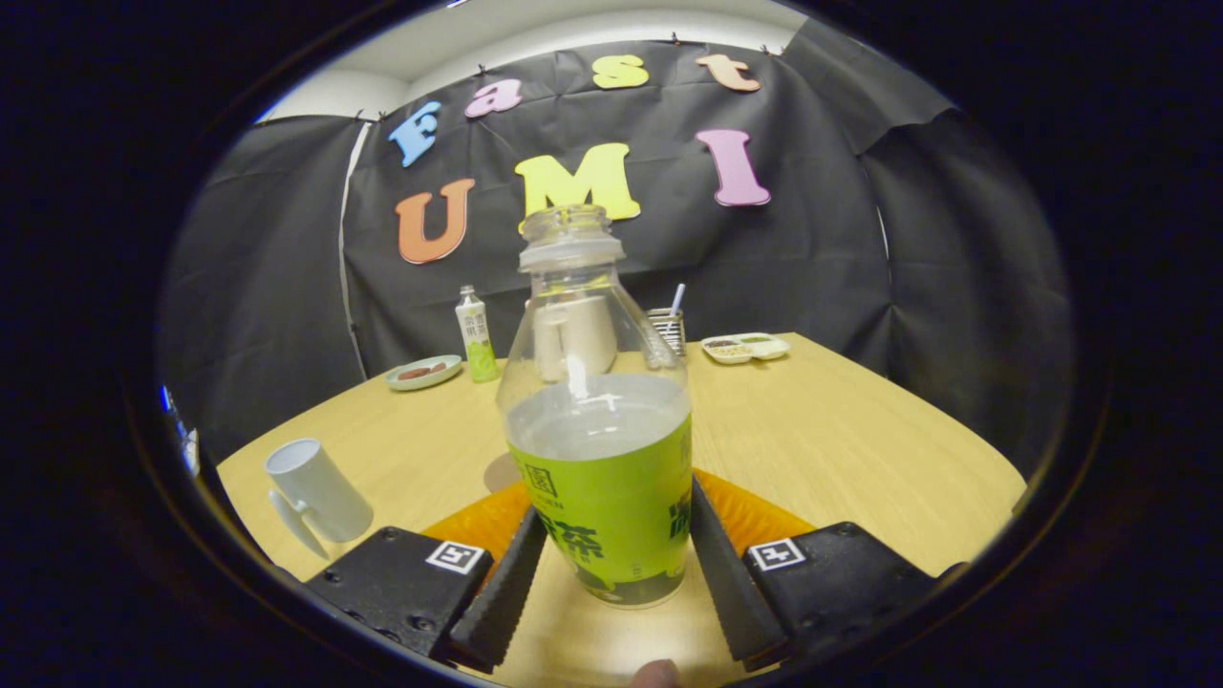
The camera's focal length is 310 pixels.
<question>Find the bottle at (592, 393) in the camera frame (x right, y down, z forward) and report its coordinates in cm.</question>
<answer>-0.8, 1.4, 8.6</answer>
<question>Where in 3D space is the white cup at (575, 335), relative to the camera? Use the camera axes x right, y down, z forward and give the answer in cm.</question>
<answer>-1.3, -0.5, 9.0</answer>
